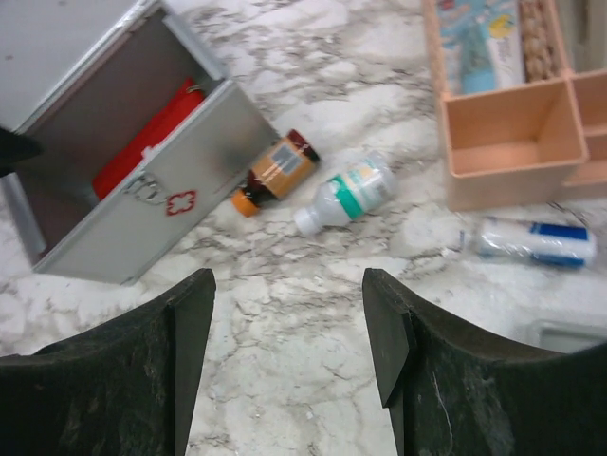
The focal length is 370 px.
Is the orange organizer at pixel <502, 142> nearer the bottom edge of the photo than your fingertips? No.
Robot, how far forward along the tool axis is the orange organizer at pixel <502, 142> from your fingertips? Projected onto the approach axis, the distance from the fingertips to the orange organizer at pixel <502, 142> comes to 19.2 centimetres.
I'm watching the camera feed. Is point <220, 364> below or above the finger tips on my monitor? In the image, point <220, 364> is below the finger tips.
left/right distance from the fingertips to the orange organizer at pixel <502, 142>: In the left-right direction, the orange organizer at pixel <502, 142> is displaced from the claw by 18.9 centimetres right.
